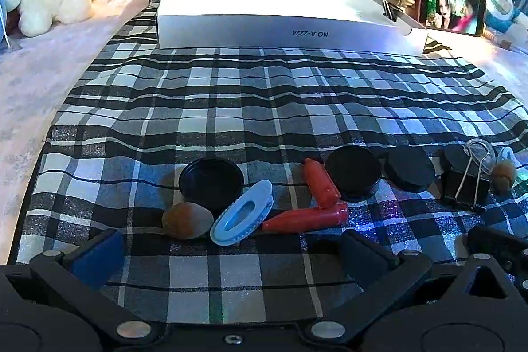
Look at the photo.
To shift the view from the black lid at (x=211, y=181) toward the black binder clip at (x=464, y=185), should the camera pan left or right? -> right
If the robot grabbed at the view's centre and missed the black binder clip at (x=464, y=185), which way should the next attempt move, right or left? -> right
